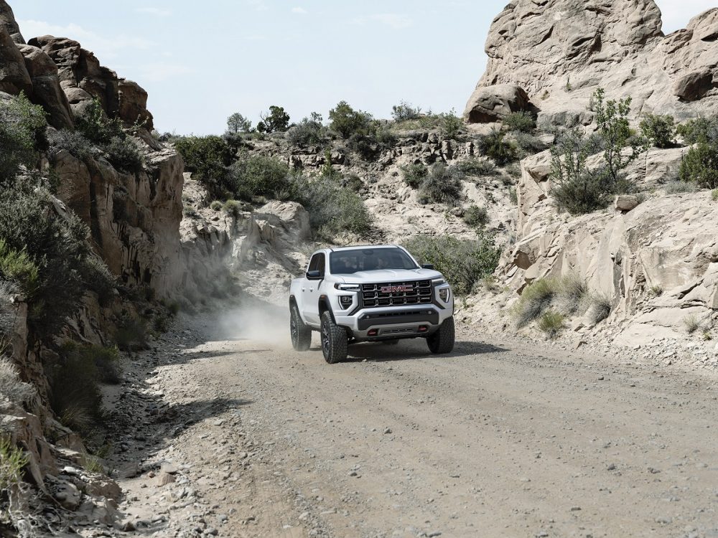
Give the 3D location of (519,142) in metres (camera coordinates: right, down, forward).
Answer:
(11.54, -9.11, 49.00)

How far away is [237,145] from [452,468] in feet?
166

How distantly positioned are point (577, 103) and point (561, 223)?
3953cm

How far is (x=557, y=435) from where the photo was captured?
646 cm

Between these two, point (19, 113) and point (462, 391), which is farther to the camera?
point (19, 113)

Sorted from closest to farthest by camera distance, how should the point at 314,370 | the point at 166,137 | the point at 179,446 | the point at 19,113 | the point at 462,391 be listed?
1. the point at 179,446
2. the point at 462,391
3. the point at 314,370
4. the point at 19,113
5. the point at 166,137

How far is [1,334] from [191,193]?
1142 inches

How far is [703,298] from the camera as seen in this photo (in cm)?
1172

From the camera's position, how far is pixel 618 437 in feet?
20.6

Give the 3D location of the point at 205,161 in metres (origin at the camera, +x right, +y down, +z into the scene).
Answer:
(-8.67, -6.11, 38.53)

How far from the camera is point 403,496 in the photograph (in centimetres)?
519

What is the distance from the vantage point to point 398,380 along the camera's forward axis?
10.0m

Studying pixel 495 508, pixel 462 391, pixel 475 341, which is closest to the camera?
pixel 495 508

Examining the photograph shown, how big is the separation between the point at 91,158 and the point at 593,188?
48.0ft

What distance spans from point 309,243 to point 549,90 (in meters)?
30.4

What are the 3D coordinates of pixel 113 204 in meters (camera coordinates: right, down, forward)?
(-7.89, -2.06, 21.86)

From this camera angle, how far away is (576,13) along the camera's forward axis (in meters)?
59.8

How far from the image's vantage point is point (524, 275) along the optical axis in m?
18.4

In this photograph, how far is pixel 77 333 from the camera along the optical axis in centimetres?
1412

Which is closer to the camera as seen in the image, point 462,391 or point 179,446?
point 179,446

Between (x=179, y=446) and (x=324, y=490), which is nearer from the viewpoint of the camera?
(x=324, y=490)

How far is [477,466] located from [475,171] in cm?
4395

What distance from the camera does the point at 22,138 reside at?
16969mm
